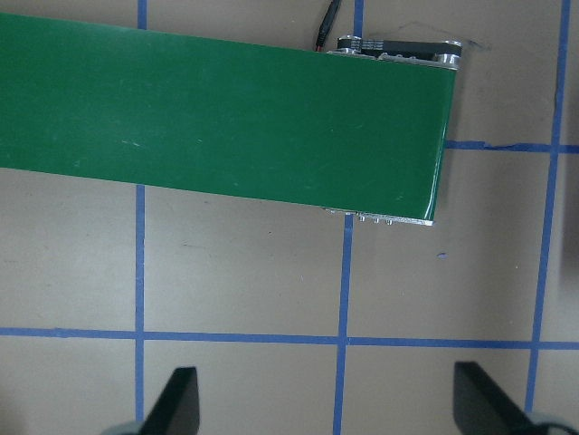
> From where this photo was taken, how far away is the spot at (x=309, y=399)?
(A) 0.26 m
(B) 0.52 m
(B)
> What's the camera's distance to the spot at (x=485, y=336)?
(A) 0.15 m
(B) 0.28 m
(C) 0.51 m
(C)
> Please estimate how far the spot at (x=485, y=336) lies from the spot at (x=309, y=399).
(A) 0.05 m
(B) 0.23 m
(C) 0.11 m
(B)
